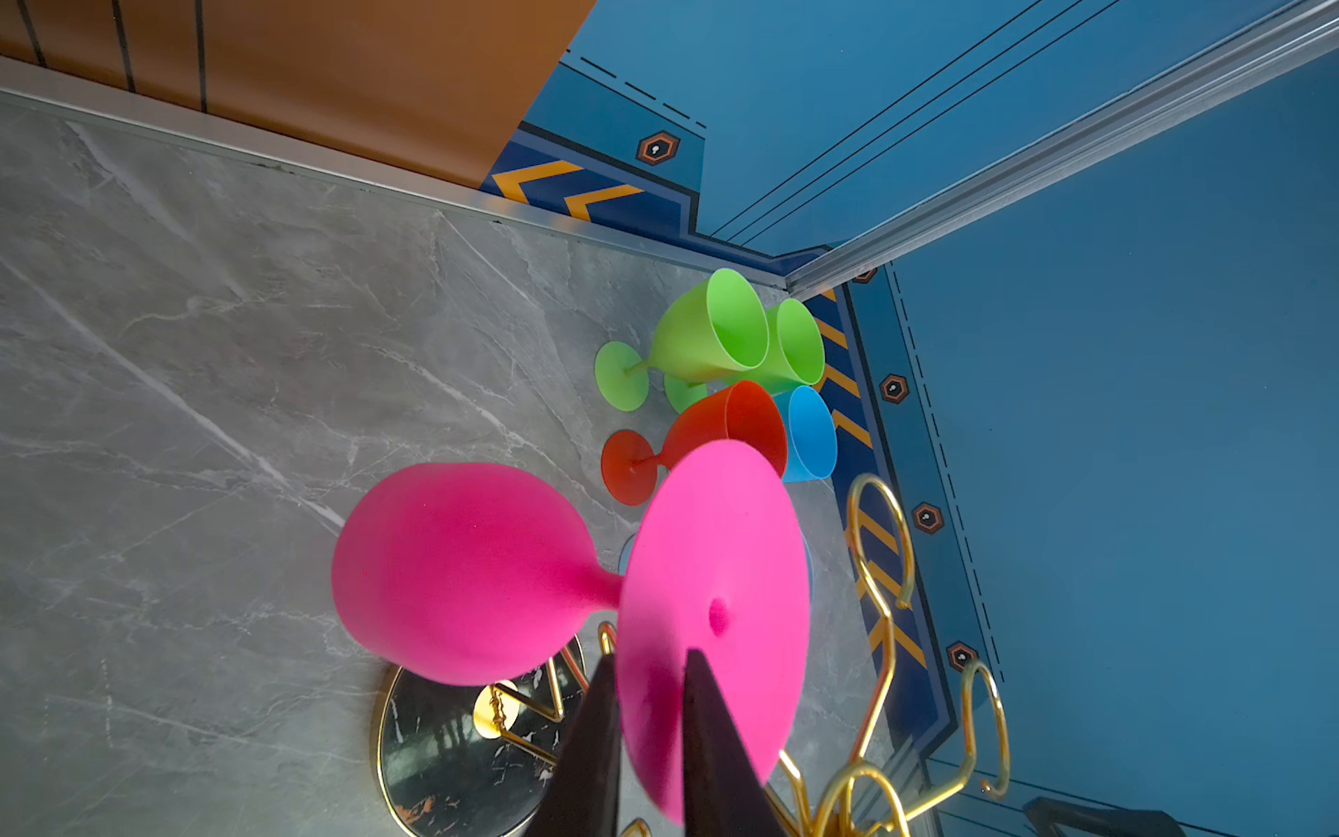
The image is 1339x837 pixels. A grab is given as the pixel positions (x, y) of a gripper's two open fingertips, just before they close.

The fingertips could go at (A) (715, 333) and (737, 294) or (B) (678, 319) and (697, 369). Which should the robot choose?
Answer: A

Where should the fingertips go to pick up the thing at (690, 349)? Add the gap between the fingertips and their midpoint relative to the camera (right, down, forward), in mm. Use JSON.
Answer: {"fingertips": [[667, 297], [707, 390]], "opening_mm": 90, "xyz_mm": [33, -58, 445]}

